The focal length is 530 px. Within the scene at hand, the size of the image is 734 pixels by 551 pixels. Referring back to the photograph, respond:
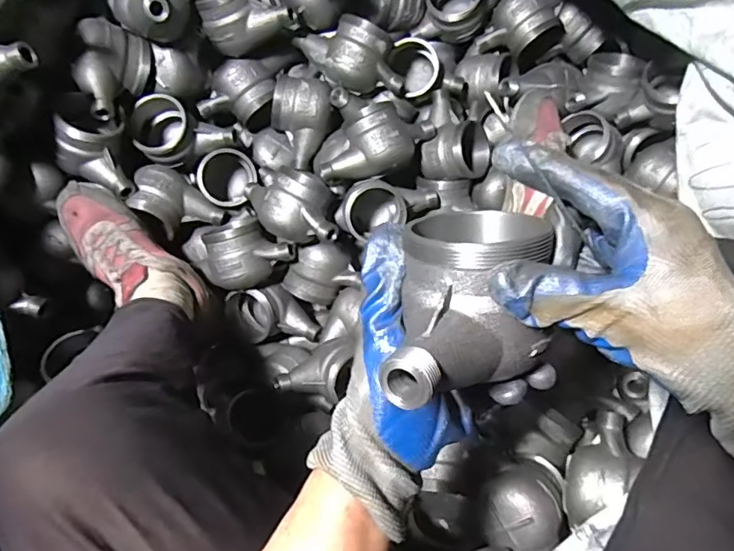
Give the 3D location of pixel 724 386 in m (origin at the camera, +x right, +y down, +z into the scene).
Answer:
(0.149, 0.046, 0.221)

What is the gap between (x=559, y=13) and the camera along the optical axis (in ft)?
2.484

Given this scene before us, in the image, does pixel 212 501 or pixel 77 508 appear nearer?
pixel 77 508

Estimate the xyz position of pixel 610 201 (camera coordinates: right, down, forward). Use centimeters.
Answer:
(11.1, -3.4, 24.3)

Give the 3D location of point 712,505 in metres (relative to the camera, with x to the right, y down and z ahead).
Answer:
(0.240, 0.160, 0.368)

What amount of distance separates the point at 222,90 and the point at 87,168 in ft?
0.664

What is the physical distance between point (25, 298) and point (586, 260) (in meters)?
0.575

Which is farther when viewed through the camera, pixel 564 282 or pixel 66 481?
pixel 66 481

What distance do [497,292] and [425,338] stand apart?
1.53 inches

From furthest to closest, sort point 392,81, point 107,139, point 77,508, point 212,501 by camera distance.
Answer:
point 392,81, point 107,139, point 212,501, point 77,508

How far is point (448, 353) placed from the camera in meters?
0.240

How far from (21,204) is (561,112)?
0.700 m

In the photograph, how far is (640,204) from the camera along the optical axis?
0.238 metres

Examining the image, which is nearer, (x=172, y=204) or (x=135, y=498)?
(x=135, y=498)

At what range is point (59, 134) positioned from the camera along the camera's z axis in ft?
2.002

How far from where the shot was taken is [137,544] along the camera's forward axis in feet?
0.918

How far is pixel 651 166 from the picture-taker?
698 millimetres

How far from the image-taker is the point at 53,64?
23.30 inches

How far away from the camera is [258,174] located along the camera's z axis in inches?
29.19

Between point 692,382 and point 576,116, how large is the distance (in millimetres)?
595

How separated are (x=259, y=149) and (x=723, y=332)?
0.660m

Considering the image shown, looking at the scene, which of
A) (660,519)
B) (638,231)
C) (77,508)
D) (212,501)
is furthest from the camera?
(660,519)

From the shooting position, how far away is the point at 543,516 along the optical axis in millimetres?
491
